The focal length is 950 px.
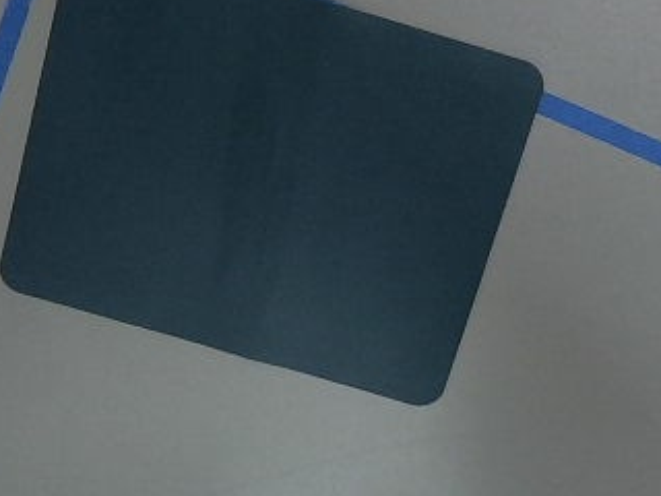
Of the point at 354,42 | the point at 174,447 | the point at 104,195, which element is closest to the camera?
the point at 354,42

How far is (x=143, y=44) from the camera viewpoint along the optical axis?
410 millimetres

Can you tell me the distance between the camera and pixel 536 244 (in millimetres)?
422

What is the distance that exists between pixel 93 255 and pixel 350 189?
120 millimetres

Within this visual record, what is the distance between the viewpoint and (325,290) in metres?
0.43

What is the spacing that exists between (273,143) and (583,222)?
14.1 centimetres

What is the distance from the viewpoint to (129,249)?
435 mm

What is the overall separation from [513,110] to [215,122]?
0.13 m

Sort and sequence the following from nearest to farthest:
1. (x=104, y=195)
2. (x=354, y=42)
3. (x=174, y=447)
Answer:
(x=354, y=42)
(x=104, y=195)
(x=174, y=447)

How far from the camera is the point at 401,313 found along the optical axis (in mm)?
434

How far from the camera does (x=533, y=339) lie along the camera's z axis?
0.43 meters

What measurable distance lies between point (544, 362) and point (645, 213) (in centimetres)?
8.2

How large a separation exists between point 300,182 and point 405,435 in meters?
0.13

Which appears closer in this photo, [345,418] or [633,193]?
[633,193]

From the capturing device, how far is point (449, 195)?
41.9cm

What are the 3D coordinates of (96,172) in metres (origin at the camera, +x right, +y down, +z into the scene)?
(-0.103, -0.034, 0.427)

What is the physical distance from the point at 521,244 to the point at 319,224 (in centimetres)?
9.1

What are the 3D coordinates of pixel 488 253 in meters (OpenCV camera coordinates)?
(0.071, 0.002, 0.424)

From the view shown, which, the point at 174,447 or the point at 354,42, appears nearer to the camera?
the point at 354,42

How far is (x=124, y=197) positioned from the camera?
429 mm

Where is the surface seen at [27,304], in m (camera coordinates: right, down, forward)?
(-0.138, 0.026, 0.446)

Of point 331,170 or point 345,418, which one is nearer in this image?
point 331,170

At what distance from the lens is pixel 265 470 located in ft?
1.51
